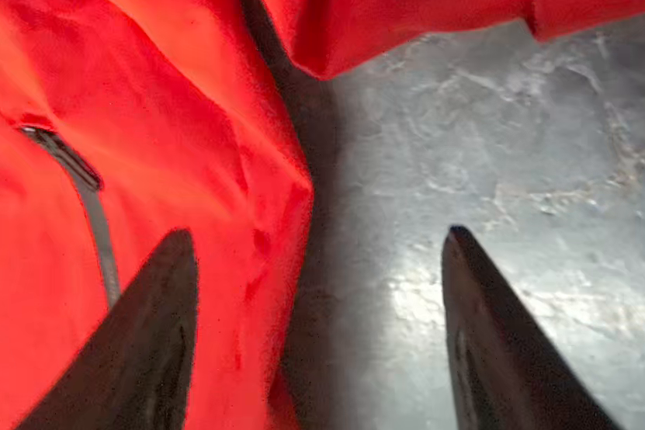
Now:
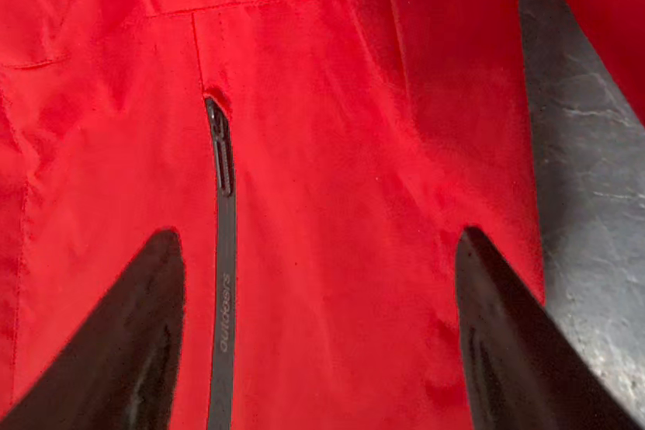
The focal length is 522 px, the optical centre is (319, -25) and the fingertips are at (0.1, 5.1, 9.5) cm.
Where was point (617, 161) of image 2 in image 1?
[345, 91]
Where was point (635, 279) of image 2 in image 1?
[378, 192]
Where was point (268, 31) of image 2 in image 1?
[47, 52]
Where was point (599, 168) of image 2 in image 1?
[336, 101]
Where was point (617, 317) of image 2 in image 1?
[374, 230]
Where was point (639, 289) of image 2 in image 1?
[382, 199]
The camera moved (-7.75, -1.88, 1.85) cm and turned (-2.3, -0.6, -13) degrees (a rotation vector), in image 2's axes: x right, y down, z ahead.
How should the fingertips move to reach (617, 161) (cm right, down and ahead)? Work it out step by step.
In image 1: (345, 91)
Lens distortion: small
Corrected for the turn = (345, 91) rotated by (2.3, 0.6, 13) degrees = (326, 73)
Disparity in x = 326 − 617 = -291 px
Pixels from centre = 326 − 319 = 7 px
Depth = (focal length × move right − pixels from centre × move ahead) ÷ disparity = (522 × (-7.75) − 7 × 1.85) ÷ (-291) = (-4045.5 − 12.95) ÷ (-291) = -4058.45 ÷ (-291) = 13.9 cm
Right of the camera ≈ 7.9 cm
Down from the camera ≈ 4.7 cm
From the fingertips = (right, down, depth) − fingertips = (7.9, 4.7, 13.9) − (0.1, 5.1, 9.5) = (7.8, -0.4, 4.4) cm
Between the fingers? no
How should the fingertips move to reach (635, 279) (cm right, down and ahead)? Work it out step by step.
In image 1: (378, 192)
Lens distortion: small
Corrected for the turn = (378, 192) rotated by (2.3, 0.6, 13) degrees = (335, 176)
Disparity in x = 335 − 635 = -300 px
Pixels from centre = 335 − 319 = 16 px
Depth = (focal length × move right − pixels from centre × move ahead) ÷ disparity = (522 × (-7.75) − 16 × 1.85) ÷ (-300) = (-4045.5 − 29.6) ÷ (-300) = -4075.1 ÷ (-300) = 13.6 cm
Right of the camera ≈ 8.3 cm
Down from the camera ≈ 7.4 cm
From the fingertips = (right, down, depth) − fingertips = (8.3, 7.4, 13.6) − (0.1, 5.1, 9.5) = (8.2, 2.3, 4.1) cm
Between the fingers? no
